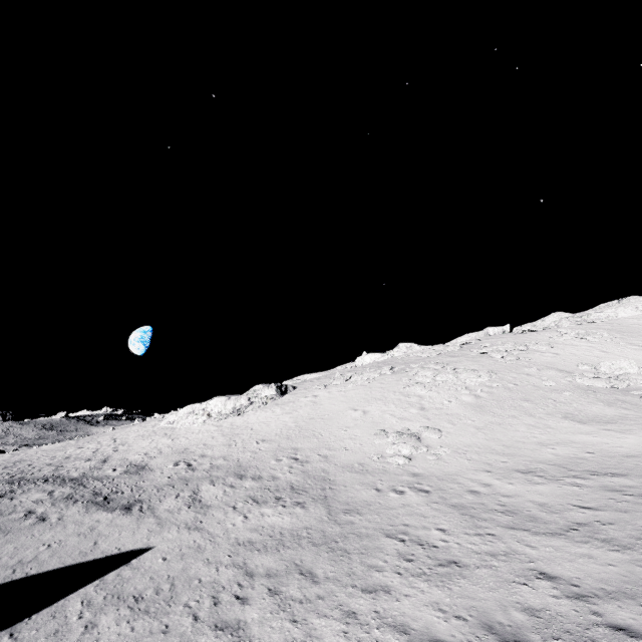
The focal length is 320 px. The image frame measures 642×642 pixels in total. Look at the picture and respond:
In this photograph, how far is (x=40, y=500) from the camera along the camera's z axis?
59.1ft

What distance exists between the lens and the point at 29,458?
3234 centimetres

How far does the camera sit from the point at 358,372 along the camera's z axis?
3950 centimetres

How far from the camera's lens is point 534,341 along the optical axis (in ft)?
126

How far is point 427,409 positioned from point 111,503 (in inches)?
846

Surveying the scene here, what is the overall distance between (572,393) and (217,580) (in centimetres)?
2610

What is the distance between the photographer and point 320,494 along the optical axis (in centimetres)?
1605

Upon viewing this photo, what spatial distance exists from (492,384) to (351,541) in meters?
20.8

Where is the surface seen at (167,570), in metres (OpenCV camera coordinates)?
(-5.33, 8.62, 11.10)

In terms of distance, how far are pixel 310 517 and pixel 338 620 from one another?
595 centimetres

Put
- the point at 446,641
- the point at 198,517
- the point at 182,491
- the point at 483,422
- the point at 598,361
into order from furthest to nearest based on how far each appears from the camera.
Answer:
1. the point at 598,361
2. the point at 483,422
3. the point at 182,491
4. the point at 198,517
5. the point at 446,641

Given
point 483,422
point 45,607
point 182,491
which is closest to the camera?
point 45,607

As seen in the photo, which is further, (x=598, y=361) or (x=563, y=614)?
(x=598, y=361)

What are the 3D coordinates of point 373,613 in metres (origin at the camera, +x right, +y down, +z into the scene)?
(1.35, 7.52, 8.25)

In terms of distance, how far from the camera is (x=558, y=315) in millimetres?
53062

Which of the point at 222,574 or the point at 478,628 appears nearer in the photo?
the point at 478,628

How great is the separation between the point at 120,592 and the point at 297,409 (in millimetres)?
22352

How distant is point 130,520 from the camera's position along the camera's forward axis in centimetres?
1502

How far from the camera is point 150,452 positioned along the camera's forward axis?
26.8m

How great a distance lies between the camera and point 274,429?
27.8 meters

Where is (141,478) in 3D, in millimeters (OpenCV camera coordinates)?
(-11409, 10067, 20453)

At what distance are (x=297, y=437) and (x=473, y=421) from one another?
1286 centimetres

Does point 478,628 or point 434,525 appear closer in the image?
point 478,628
